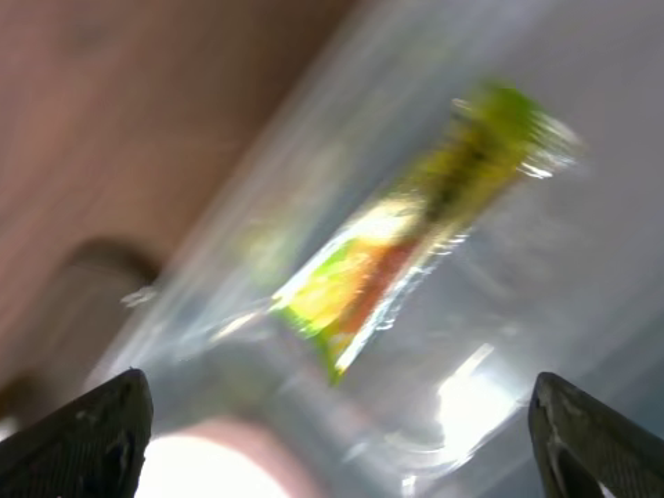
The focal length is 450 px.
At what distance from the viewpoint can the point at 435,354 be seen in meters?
0.205

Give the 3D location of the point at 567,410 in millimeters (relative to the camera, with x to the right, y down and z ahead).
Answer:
(49, 34, 93)

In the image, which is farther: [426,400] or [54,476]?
[426,400]

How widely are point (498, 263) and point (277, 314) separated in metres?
0.108

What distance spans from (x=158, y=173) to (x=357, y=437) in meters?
0.173

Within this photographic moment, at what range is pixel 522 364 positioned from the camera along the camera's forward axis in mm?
195

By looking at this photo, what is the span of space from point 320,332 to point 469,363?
0.225 ft

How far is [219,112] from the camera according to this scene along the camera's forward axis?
23.0 centimetres

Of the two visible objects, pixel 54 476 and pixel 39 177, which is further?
pixel 39 177

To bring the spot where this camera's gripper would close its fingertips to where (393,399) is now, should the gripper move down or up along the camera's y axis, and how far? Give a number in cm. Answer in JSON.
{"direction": "down", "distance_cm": 3.7}

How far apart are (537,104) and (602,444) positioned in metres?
0.145

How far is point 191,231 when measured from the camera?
0.790 ft

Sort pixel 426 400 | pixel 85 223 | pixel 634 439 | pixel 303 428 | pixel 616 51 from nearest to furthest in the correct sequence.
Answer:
1. pixel 634 439
2. pixel 616 51
3. pixel 426 400
4. pixel 303 428
5. pixel 85 223

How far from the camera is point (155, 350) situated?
0.830ft

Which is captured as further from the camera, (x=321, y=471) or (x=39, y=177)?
(x=39, y=177)

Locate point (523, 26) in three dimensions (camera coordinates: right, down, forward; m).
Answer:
(0.079, -0.091, 0.182)

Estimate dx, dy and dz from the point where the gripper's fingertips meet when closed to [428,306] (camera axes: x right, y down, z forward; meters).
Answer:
(0.043, -0.008, 0.109)

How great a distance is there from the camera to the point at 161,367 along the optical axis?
0.830ft

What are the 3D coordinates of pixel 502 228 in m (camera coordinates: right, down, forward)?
(0.073, -0.009, 0.192)

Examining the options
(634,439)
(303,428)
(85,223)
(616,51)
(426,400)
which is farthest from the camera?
(85,223)

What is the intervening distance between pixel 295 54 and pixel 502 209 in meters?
0.121

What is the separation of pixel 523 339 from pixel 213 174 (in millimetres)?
169

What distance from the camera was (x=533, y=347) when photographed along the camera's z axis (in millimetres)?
193

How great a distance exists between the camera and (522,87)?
0.184m

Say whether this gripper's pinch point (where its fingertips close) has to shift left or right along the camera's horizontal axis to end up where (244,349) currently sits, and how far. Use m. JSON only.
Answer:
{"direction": "left", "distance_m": 0.046}

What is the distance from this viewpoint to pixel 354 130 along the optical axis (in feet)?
0.685

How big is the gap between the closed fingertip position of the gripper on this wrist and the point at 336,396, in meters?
0.132
